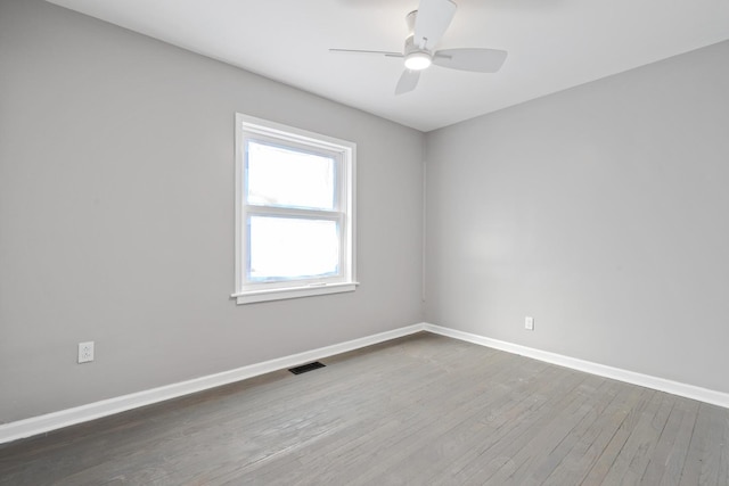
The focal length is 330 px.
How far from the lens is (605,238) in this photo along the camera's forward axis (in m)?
2.87

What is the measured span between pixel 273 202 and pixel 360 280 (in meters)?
1.26

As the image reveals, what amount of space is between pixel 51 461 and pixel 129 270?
3.56 feet

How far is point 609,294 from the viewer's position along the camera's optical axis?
284cm

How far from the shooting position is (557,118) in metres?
3.16

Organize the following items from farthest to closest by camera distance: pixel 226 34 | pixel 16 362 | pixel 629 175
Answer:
pixel 629 175 → pixel 226 34 → pixel 16 362

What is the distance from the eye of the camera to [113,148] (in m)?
2.19

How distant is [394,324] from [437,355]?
0.78 m

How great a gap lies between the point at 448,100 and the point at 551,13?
132 centimetres

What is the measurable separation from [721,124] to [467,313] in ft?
8.58

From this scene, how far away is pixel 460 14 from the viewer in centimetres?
205

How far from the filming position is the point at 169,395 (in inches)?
93.8

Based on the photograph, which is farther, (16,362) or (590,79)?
(590,79)

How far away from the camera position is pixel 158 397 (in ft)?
7.69

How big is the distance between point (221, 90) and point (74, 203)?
1.32 metres

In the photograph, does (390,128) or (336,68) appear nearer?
(336,68)

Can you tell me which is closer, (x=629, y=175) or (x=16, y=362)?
(x=16, y=362)

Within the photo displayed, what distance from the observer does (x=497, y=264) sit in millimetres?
3619

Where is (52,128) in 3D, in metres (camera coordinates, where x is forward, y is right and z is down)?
(2.00, -1.87, -0.69)

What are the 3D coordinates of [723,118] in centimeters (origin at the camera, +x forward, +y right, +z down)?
(234, 253, -87)

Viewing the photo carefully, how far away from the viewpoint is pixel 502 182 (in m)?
3.57

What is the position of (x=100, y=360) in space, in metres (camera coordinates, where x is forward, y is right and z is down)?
(2.15, -1.71, 0.76)

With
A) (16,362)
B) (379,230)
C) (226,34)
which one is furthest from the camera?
(379,230)
